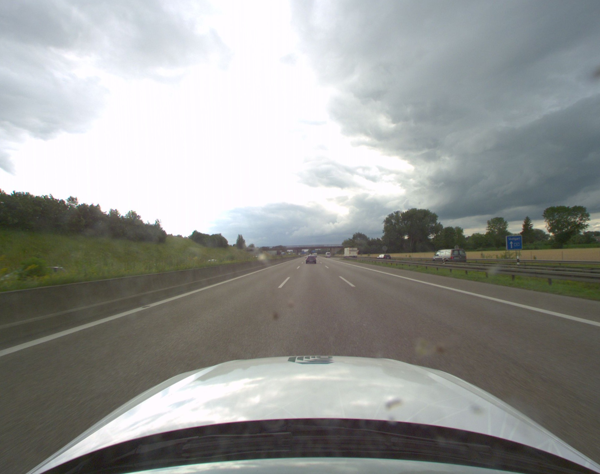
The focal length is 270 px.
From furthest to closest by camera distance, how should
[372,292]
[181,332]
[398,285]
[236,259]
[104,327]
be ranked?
[236,259] → [398,285] → [372,292] → [104,327] → [181,332]

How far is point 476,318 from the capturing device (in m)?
5.98

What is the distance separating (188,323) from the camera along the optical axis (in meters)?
6.28

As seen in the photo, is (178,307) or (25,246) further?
(25,246)

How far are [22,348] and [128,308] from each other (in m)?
3.75

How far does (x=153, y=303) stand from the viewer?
9.13 metres

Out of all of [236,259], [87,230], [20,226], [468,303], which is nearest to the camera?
[468,303]

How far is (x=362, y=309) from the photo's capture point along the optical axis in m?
7.37

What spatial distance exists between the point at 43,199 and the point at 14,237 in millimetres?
11268

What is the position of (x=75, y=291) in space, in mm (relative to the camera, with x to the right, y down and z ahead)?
(-5574, 1348, 6877)

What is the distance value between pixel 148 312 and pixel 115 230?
61688 millimetres

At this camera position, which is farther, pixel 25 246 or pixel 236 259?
pixel 25 246

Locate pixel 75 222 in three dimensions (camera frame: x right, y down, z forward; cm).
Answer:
(-3947, -246, 4938)

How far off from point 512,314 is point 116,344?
8.61 meters

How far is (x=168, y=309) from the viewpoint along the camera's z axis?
26.6ft

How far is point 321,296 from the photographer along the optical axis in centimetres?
988

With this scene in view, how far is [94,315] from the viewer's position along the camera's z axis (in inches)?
284

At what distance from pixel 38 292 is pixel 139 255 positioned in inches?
2269

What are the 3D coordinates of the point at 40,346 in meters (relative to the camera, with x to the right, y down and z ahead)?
(-4.63, 1.94, 4.91)

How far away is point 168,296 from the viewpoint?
35.8 feet

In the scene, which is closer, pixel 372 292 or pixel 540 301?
pixel 540 301

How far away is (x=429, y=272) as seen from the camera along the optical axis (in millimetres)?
20632

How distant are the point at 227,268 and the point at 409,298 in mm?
13450
